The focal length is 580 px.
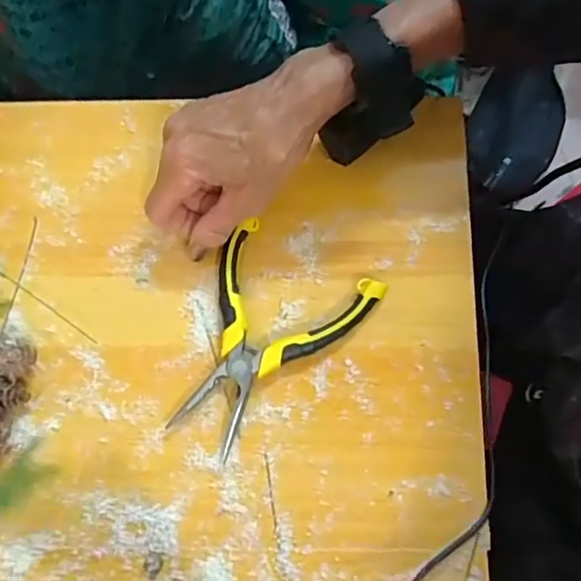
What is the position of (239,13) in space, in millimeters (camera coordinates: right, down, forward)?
(-56, -305, 642)

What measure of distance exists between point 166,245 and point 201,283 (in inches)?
1.43

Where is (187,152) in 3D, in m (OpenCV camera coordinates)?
(-0.059, -0.079, 0.336)

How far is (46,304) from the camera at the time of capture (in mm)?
382

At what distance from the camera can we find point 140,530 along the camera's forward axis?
1.160ft

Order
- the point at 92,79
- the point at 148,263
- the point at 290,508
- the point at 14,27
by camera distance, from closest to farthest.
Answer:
the point at 290,508
the point at 148,263
the point at 14,27
the point at 92,79

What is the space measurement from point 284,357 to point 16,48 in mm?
429

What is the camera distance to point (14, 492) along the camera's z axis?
0.36 metres

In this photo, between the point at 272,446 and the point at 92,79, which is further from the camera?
the point at 92,79

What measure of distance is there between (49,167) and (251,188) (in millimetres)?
162

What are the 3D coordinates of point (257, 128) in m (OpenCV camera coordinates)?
(-0.018, -0.090, 0.324)

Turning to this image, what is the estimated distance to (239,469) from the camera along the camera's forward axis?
14.12 inches

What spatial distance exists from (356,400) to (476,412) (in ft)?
0.24

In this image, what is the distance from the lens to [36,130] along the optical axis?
41.3cm

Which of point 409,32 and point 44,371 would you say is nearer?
point 409,32

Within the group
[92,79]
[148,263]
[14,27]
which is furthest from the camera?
[92,79]

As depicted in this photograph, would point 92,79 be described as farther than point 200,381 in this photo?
Yes

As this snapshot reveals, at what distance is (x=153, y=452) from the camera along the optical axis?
0.36m

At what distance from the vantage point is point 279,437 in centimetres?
36.3

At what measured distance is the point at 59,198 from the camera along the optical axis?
15.91 inches

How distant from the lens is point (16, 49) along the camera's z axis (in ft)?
1.85

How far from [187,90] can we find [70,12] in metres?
0.14

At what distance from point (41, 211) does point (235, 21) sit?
1.165 ft
